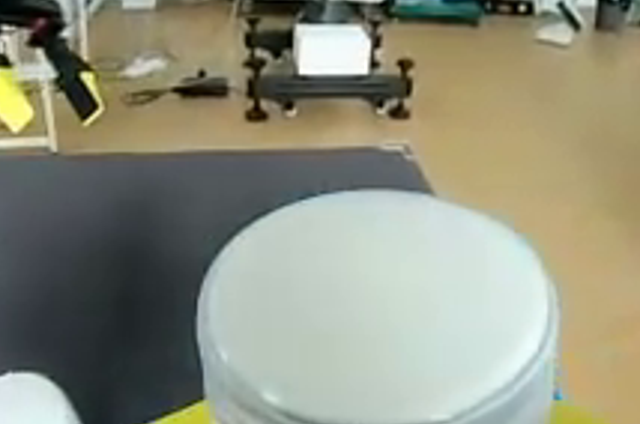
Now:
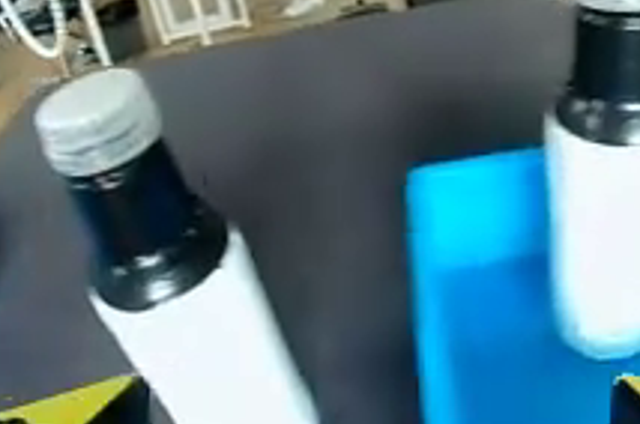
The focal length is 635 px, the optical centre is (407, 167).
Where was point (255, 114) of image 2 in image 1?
[108, 257]
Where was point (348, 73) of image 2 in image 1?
[201, 221]
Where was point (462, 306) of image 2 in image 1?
out of view
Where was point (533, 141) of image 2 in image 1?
hidden
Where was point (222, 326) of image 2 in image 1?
out of view
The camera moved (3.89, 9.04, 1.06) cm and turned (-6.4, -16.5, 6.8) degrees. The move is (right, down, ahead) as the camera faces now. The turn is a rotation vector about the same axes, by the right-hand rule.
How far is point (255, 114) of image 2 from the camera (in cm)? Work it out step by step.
In image 1: (108, 257)
Lens distortion: too large to triangulate
Depth by eye ≈ 57.7 cm
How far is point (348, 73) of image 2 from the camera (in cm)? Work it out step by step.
In image 1: (201, 221)
Lens distortion: too large to triangulate
Depth by eye ≈ 62.1 cm
